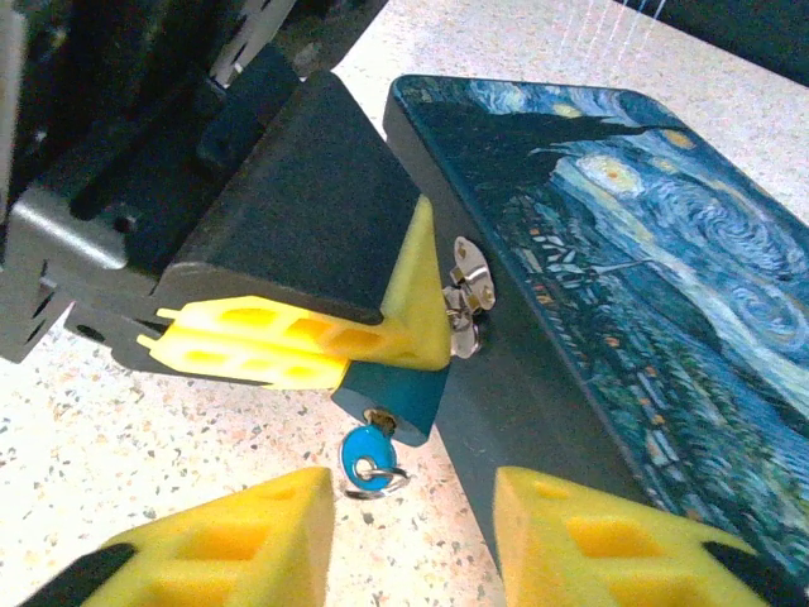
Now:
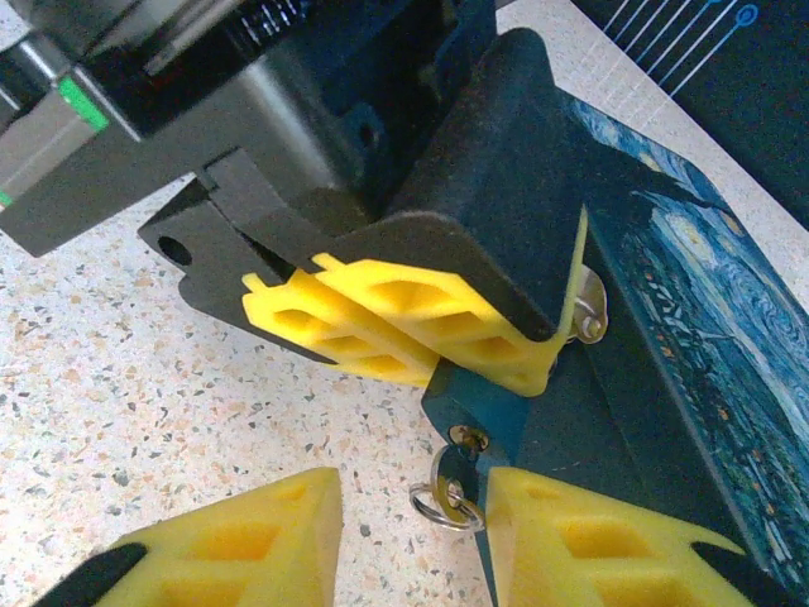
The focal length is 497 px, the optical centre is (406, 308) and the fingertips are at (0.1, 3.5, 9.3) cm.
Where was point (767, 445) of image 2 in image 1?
[672, 358]
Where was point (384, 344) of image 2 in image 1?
[282, 358]
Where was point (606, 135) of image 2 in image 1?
[508, 104]
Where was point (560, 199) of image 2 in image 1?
[373, 201]
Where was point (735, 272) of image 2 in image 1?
[669, 191]
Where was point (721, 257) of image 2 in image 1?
[651, 180]
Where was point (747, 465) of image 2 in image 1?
[635, 384]
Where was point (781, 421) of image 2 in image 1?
[701, 329]
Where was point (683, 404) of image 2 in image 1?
[558, 343]
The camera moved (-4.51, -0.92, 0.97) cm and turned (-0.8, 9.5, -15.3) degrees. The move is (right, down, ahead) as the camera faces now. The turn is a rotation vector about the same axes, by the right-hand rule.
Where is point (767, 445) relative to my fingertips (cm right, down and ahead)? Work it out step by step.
In image 1: (672, 358)
Lens distortion: small
Corrected for the turn = (672, 358) rotated by (0.8, -9.5, 15.3) degrees = (555, 401)
Parallax in x = 555 - 767 = -212 px
Pixels from centre = 555 - 406 = 149 px
Depth = (focal length * move right - pixels from centre * move ahead) / parallax = (497 * (-4.51) - 149 * 0.97) / (-212) = (-2241.47 - 144.53) / (-212) = -2386 / (-212) = 11.3 cm
Right of the camera: about 8.4 cm
Down from the camera: about 3.1 cm
From the fingertips = (right, down, depth) - fingertips = (8.4, 3.1, 11.3) - (0.1, 3.5, 9.3) = (8.3, -0.4, 2.0) cm
Between the fingers? no
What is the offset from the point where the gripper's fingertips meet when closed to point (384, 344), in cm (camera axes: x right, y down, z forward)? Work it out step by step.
In image 1: (282, 358)
Lens distortion: small
Corrected for the turn = (282, 358) rotated by (0.8, -9.5, 15.3) degrees = (182, 306)
Parallax in x = 182 - 384 = -202 px
Pixels from centre = 182 - 406 = -224 px
Depth = (focal length * move right - pixels from centre * move ahead) / parallax = (497 * (-4.51) - (-224) * 0.97) / (-202) = (-2241.47 - (-217.28)) / (-202) = -2024.19 / (-202) = 10.0 cm
Right of the camera = (x - centre x) * depth / focal length = (384 - 406) * 10.0 / 497 = -0.4 cm
Down from the camera = (y - centre y) * depth / focal length = (344 - 308) * 10.0 / 497 = 0.7 cm
From the fingertips = (right, down, depth) - fingertips = (-0.4, 0.7, 10.0) - (0.1, 3.5, 9.3) = (-0.5, -2.8, 0.7) cm
Between the fingers? no
